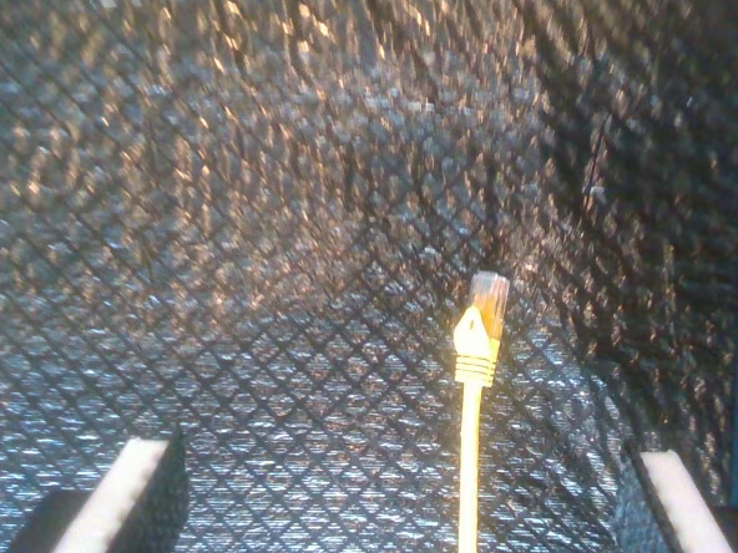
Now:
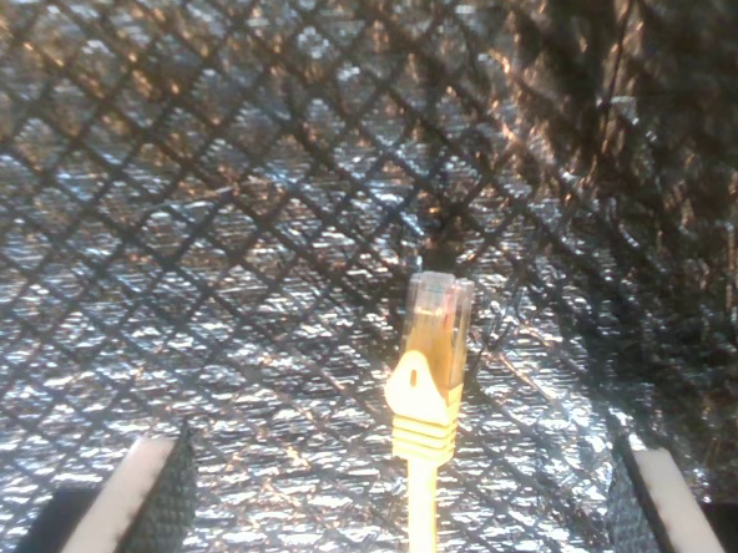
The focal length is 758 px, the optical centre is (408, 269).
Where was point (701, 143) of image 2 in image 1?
[643, 219]
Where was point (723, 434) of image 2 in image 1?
[670, 410]
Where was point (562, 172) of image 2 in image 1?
[562, 224]
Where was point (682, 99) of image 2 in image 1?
[631, 192]
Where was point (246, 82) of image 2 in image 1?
[395, 162]
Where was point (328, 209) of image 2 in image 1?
[429, 233]
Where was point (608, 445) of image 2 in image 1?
[592, 402]
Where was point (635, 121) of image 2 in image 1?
[604, 201]
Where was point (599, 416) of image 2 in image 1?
[584, 380]
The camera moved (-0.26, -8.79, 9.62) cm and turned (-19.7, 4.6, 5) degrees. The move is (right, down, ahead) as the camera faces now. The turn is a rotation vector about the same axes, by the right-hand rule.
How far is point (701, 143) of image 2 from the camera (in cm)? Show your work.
Match in image 1: (643, 219)
Lens distortion: small
Corrected for the turn = (643, 219) rotated by (19.7, -4.6, -5) degrees = (578, -76)
Parallax in y = -76 - 143 = -219 px
Pixels from centre = -76 - 269 = -345 px
Depth = (focal length * move down - pixels from centre * move ahead) / parallax = (758 * (-8.79) - (-345) * 9.62) / (-219) = (-6662.82 - (-3318.9)) / (-219) = -3343.92 / (-219) = 15.3 cm
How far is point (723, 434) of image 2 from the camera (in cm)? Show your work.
Match in image 1: (670, 410)
Lens distortion: small
Corrected for the turn = (670, 410) rotated by (19.7, -4.6, -5) degrees = (603, 126)
Parallax in y = 126 - 434 = -308 px
Pixels from centre = 126 - 269 = -143 px
Depth = (focal length * move down - pixels from centre * move ahead) / parallax = (758 * (-8.79) - (-143) * 9.62) / (-308) = (-6662.82 - (-1375.66)) / (-308) = -5287.16 / (-308) = 17.2 cm
